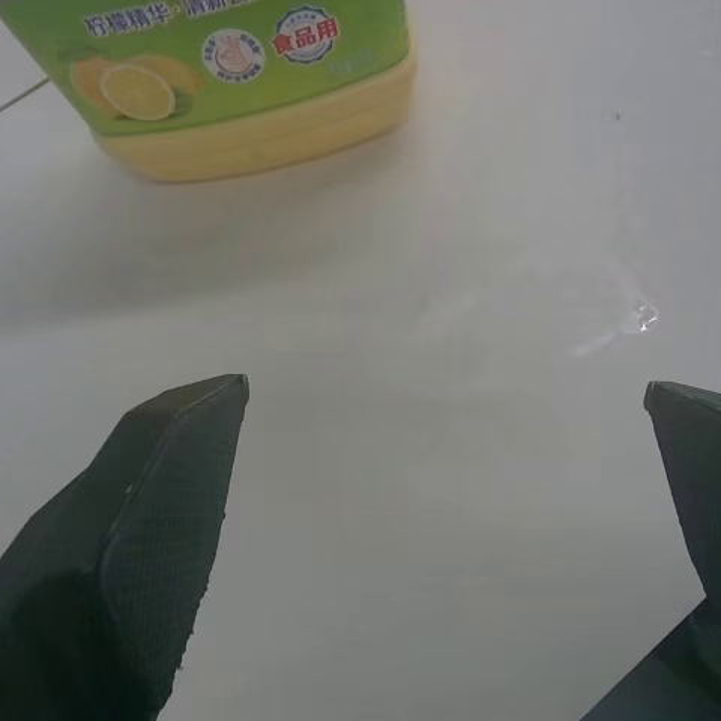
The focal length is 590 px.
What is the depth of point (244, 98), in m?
0.23
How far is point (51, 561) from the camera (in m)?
0.06
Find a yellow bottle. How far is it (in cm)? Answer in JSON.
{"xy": [230, 90], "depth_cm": 22.5}
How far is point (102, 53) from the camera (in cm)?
20.9
